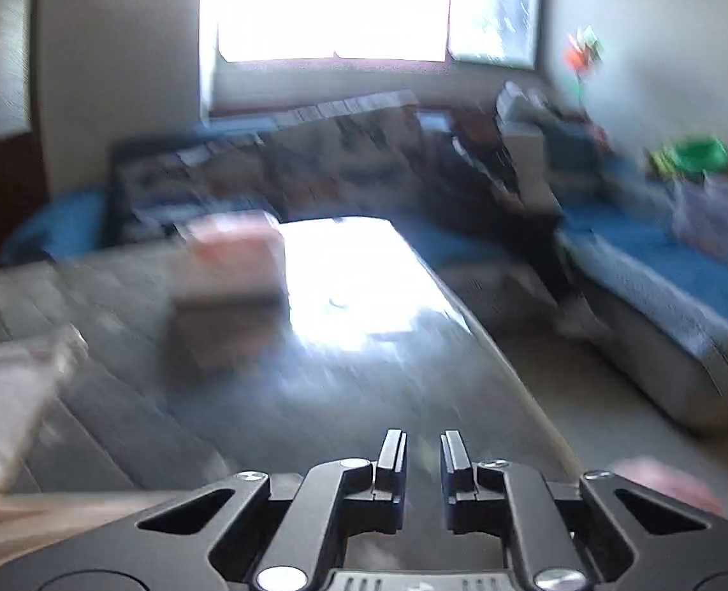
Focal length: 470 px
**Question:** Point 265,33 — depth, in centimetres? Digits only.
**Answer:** 238.7

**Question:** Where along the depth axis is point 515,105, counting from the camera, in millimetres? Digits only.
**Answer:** 2079

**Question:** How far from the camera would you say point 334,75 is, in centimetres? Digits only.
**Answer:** 245.6

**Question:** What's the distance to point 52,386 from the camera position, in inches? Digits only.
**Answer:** 13.4

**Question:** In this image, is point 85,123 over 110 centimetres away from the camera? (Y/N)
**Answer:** Y

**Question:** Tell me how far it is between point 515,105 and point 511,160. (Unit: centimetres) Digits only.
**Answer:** 38.5

